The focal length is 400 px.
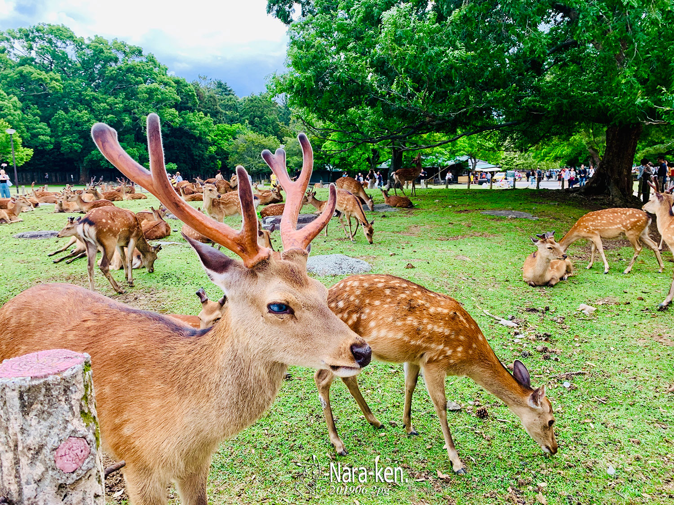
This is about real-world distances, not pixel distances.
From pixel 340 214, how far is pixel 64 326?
9693 mm

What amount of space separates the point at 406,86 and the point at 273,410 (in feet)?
30.4

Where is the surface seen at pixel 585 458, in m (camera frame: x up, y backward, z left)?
(-1.40, -2.72, -1.69)

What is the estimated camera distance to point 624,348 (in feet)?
13.6

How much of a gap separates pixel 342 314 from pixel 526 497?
1.63 meters

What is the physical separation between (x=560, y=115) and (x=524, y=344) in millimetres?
8757

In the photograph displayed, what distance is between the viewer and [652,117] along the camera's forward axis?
394 inches

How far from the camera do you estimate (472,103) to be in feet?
33.7

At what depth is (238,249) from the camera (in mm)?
1727

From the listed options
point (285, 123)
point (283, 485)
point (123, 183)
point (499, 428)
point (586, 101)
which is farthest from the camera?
point (285, 123)

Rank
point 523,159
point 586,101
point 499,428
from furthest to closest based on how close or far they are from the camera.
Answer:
1. point 523,159
2. point 586,101
3. point 499,428

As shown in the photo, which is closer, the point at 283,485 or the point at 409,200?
the point at 283,485

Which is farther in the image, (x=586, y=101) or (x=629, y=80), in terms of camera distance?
(x=586, y=101)

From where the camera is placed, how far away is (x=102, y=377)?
1.80 m

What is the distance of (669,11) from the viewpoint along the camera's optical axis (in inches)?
274

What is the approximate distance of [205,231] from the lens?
1.71 m

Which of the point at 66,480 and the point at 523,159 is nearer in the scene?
the point at 66,480

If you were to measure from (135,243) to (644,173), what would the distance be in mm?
15857

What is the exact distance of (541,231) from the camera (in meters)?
9.95

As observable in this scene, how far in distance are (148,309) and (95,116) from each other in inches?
1455

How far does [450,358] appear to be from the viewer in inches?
111

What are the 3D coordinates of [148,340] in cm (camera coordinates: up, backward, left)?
(-43, -193, 91)

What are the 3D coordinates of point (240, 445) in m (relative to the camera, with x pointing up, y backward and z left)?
(-1.38, -2.85, 0.69)
